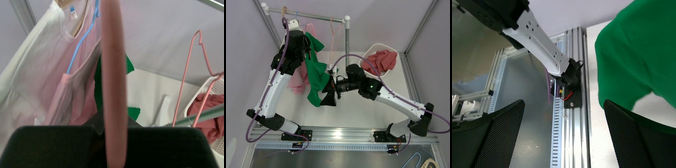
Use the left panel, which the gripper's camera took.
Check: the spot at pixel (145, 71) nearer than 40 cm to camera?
No.
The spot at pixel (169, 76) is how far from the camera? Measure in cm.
73.7 cm.
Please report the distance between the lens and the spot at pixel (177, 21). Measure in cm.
46.9 cm.
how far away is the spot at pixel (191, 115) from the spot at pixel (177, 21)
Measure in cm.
32.1 cm.
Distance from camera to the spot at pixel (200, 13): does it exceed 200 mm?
Yes.
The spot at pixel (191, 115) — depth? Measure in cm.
35.5 cm.
